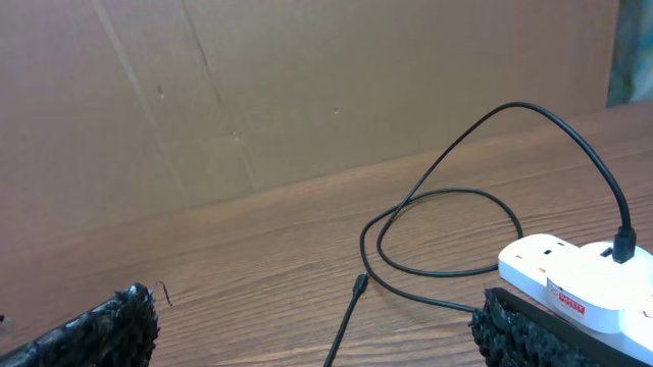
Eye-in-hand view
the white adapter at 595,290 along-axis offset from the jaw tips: 4 in
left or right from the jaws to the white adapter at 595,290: Right
